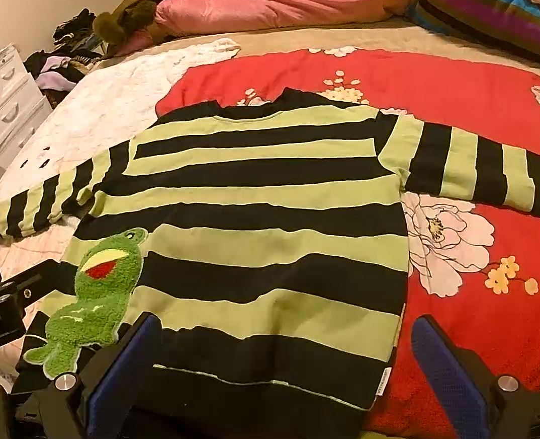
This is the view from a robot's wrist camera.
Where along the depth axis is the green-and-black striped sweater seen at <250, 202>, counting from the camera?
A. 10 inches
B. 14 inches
B.
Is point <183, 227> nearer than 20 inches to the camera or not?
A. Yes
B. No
A.
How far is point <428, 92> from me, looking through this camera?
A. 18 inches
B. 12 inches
A.
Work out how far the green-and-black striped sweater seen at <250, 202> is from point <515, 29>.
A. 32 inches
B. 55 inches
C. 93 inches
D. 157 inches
A.
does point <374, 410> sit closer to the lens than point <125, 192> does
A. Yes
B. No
A.
